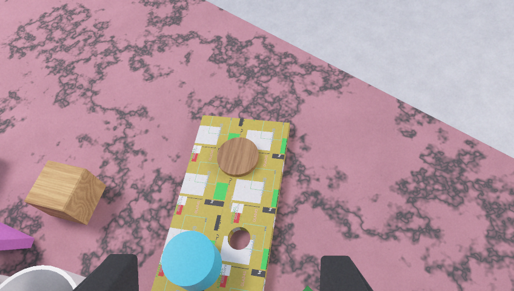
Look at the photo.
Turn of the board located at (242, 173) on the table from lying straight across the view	80°
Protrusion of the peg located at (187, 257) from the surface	1.3 inches
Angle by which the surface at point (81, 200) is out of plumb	0°
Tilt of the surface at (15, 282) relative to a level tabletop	90°
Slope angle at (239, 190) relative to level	0°
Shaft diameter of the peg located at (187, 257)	1.9 inches
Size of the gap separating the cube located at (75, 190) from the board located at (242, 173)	3.6 inches
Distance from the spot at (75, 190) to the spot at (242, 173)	6.6 inches
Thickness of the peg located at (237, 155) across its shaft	1.8 inches
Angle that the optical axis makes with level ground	60°
